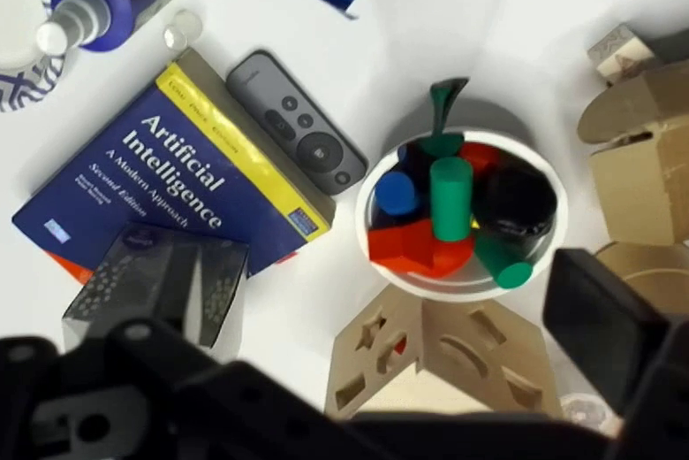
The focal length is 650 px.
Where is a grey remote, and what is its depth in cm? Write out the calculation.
Position in the image: (298, 124)
Edges: (241, 63), (351, 184)
Apparent span = √((351 - 241)² + (184 - 63)²) = 164 px
Actual span ≈ 13.8 cm
Distance = focal length · actual span / apparent span = 650 · 13.8 / 164 = 54.7 cm
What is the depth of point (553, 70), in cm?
47.4
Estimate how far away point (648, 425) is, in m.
0.085
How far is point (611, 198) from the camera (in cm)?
46.0
